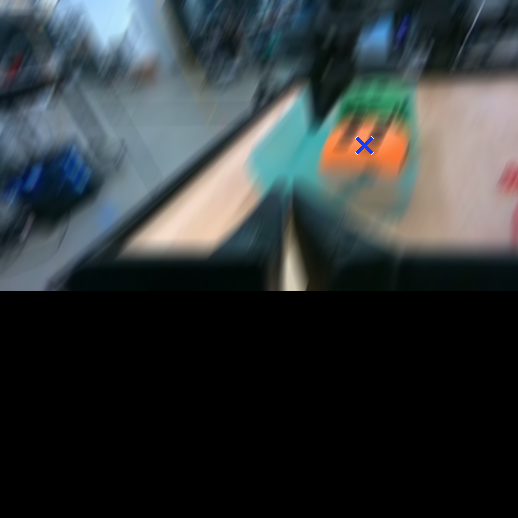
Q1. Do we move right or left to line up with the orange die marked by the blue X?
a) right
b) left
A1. a) right

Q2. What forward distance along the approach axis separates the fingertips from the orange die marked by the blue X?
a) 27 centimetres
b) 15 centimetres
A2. b) 15 centimetres

